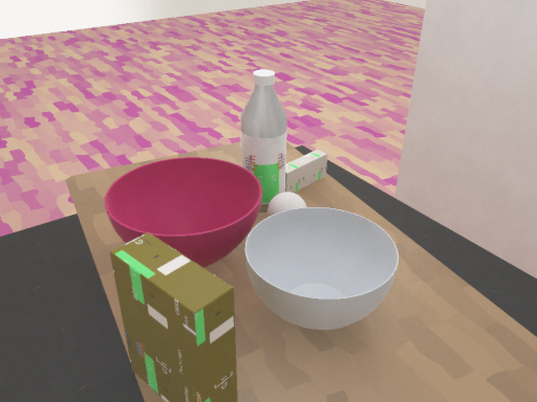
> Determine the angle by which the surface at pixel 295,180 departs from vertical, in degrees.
0
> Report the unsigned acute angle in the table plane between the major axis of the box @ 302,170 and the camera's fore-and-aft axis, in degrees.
45
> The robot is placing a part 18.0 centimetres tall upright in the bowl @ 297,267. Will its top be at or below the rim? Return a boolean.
false
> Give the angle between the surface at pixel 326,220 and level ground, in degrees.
84
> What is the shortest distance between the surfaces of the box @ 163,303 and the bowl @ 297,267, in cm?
8.0
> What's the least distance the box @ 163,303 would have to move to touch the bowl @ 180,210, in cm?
7.5
